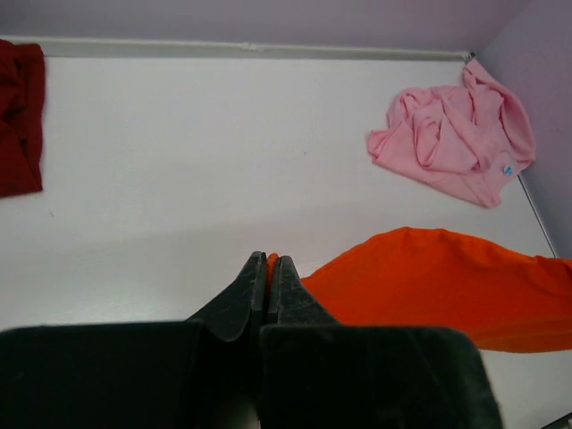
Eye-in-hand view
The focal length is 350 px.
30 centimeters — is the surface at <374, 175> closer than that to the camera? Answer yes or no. No.
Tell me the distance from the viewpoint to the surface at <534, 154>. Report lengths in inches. 28 inches.
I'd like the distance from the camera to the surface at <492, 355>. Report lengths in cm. 55 centimeters.
